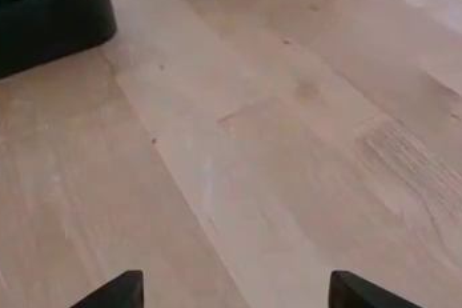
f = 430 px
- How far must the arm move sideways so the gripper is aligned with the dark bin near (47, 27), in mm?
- Left: 135 millimeters.
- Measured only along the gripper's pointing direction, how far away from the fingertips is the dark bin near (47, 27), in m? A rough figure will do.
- Approx. 0.29 meters.
